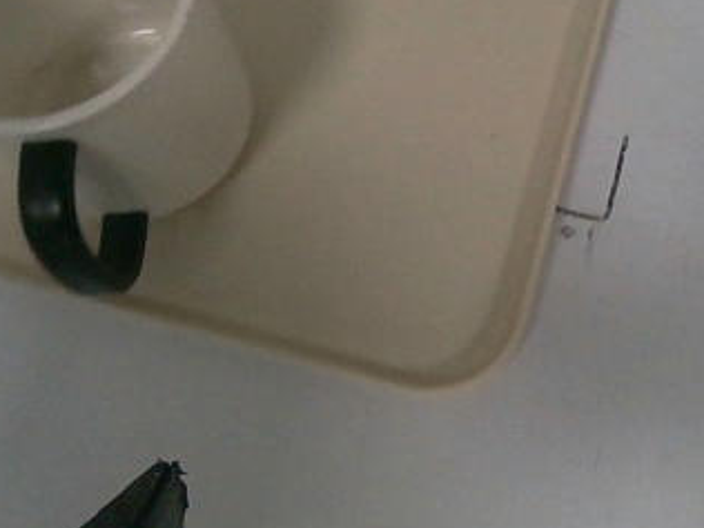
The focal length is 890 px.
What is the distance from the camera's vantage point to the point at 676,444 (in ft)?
0.970

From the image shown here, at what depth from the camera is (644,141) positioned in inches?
12.95

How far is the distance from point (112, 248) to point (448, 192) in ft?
0.393

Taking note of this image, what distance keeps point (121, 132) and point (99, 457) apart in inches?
4.63

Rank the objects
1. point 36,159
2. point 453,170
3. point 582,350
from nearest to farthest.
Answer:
point 36,159
point 582,350
point 453,170

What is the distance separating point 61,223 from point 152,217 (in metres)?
0.074

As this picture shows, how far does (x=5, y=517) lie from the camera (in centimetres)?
31.5

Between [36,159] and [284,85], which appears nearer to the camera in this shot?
[36,159]

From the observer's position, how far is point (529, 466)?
0.979ft

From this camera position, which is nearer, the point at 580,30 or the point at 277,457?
the point at 277,457

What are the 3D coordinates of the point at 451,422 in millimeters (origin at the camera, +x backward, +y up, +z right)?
(-305, -55, 35)

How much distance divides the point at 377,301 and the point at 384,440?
0.161 ft

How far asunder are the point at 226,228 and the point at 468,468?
12.4 centimetres

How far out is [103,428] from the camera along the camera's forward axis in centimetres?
31.8

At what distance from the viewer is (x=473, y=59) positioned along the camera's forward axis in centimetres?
34.5

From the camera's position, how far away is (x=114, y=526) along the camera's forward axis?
8.8 cm

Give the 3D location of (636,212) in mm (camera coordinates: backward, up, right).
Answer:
(-321, 19, 105)

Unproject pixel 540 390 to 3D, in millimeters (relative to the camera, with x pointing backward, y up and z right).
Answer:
(-306, -44, 66)

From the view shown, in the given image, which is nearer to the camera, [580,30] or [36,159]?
[36,159]

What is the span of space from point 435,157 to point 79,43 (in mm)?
142

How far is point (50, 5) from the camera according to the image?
0.326 m

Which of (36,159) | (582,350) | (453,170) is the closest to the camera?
(36,159)

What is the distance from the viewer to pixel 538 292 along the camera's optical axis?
0.316 meters
